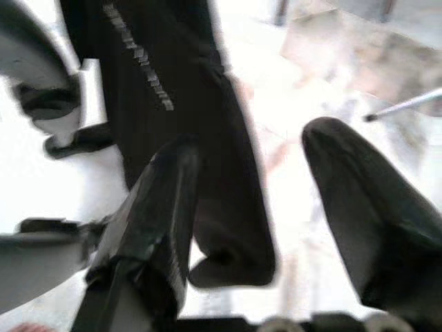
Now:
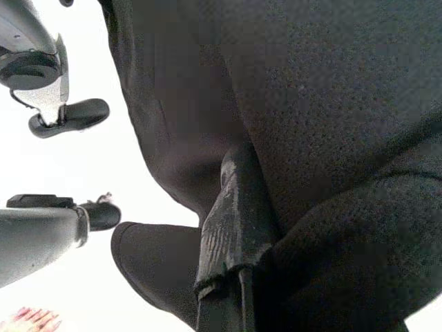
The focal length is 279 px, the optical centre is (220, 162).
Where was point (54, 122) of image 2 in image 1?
[68, 144]
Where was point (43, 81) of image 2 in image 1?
[60, 113]
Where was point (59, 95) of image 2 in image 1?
[73, 123]
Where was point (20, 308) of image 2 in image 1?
[18, 326]
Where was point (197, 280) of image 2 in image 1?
on the gripper
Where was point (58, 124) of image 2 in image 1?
[71, 146]
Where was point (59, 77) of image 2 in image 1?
[75, 109]
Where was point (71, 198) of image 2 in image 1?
[77, 223]
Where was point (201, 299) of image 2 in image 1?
on the gripper
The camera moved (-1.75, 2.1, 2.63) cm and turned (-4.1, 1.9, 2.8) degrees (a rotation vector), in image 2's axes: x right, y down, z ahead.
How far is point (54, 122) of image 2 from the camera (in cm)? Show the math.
Same point in image 1: (68, 144)
Lens distortion: small
Corrected for the turn = (68, 144) rotated by (4.1, -1.9, -2.8) degrees = (54, 131)
Parallax in y = 131 - 122 = 9 px, too small to triangulate
Depth ≈ 61.1 cm
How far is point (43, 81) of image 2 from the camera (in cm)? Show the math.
Same point in image 1: (60, 113)
Lens distortion: small
Corrected for the turn = (60, 113) rotated by (4.1, -1.9, -2.8) degrees = (42, 99)
Parallax in y = 99 - 81 = 18 px
Pixels from centre = 99 - 162 = -63 px
Depth = (focal length × move down - pixels from centre × move ahead) / parallax = (279 × 2.1 - (-63) × 2.63) / 18 = (585.9 - (-165.69)) / 18 = 751.59 / 18 = 41.8 cm
